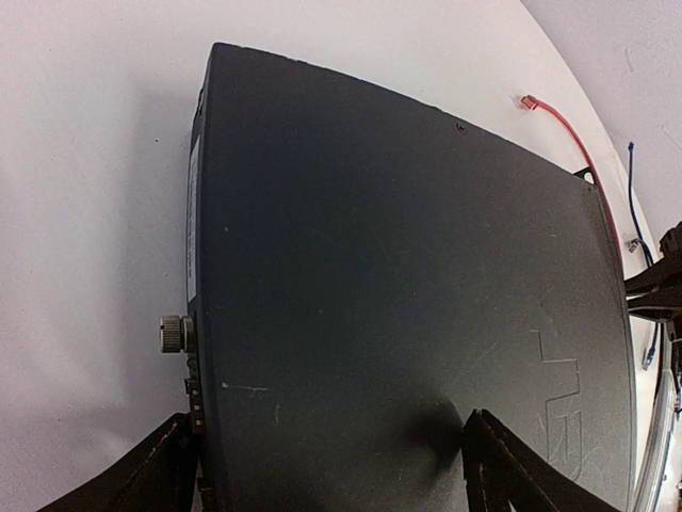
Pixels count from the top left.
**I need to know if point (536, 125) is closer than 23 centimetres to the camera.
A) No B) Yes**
A) No

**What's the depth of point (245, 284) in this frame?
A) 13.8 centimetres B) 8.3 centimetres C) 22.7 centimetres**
B) 8.3 centimetres

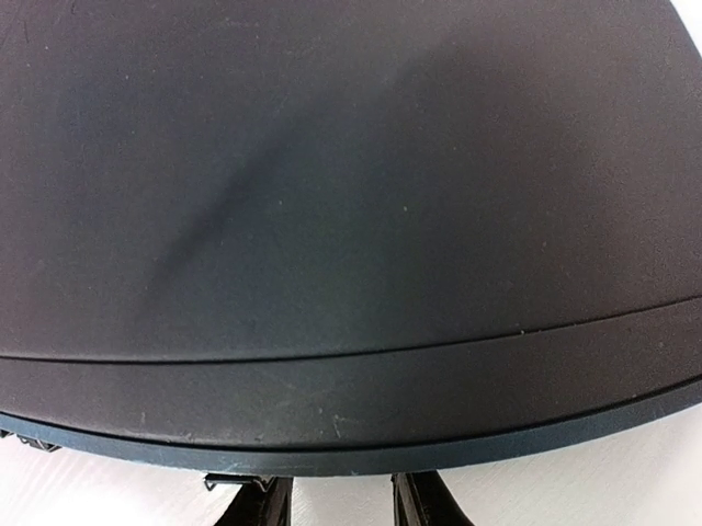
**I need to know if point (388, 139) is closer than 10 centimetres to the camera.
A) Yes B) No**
A) Yes

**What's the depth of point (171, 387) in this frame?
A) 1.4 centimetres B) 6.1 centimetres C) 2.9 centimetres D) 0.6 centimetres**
B) 6.1 centimetres

